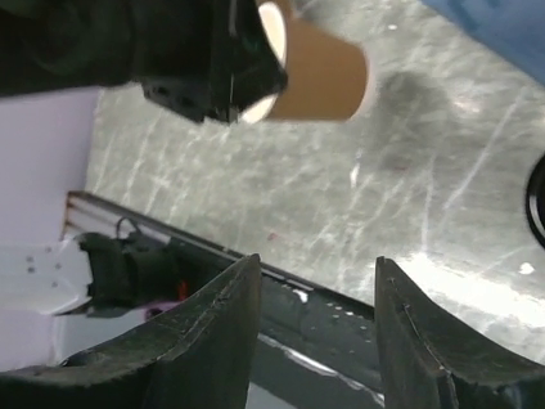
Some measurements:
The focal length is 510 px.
1. I want to know how far the point at (201, 380) is from the camera.
About 9.0 cm
2. The point at (284, 368) — depth?
About 52.9 cm
3. Let me know the depth of the point at (148, 115).
About 72.1 cm
4. I need to know if the point at (294, 252) is closer than 100 cm to the camera.
Yes
